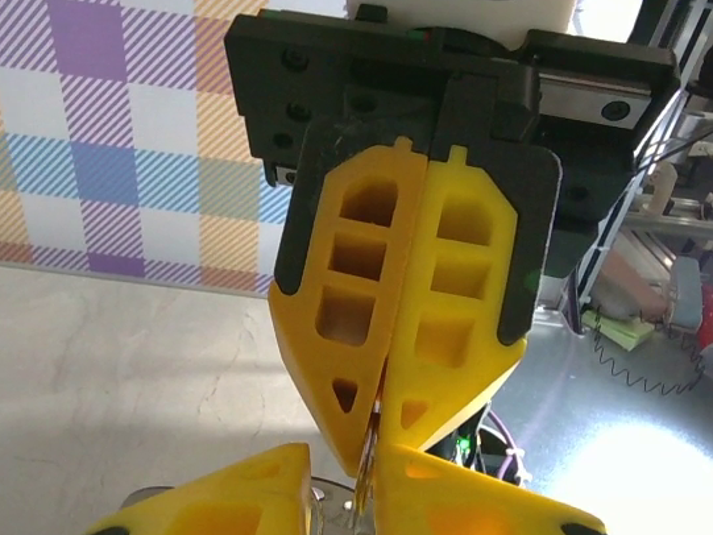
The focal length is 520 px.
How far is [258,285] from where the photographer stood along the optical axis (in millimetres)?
811

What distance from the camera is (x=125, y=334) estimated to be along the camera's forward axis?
623 mm

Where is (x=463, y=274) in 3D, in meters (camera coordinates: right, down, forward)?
(0.021, 0.001, 0.102)

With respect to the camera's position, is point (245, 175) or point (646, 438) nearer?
point (646, 438)

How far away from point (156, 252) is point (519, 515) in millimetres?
789

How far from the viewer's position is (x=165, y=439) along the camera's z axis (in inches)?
19.82

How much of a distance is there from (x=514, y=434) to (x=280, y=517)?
1.860ft

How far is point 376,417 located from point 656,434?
63.9 centimetres

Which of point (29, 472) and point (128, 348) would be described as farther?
point (128, 348)

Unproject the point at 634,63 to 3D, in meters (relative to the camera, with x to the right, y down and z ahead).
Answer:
(0.061, -0.045, 0.116)

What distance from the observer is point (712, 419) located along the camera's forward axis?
0.641 meters

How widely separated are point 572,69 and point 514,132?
0.028 metres

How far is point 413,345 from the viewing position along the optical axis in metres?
0.098

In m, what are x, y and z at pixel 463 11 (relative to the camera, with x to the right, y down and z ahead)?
(0.024, -0.058, 0.118)

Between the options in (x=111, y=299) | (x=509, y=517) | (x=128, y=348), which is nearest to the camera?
(x=509, y=517)

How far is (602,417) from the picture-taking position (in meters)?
0.619

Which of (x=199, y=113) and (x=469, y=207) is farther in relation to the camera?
(x=199, y=113)

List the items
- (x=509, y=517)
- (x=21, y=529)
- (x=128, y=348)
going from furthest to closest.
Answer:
(x=128, y=348) → (x=21, y=529) → (x=509, y=517)

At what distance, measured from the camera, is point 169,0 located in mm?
603

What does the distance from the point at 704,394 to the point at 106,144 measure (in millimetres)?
861

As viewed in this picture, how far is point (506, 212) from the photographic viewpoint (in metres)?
0.102

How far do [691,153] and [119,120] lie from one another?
1061mm

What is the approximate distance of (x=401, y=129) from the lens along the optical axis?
108 mm
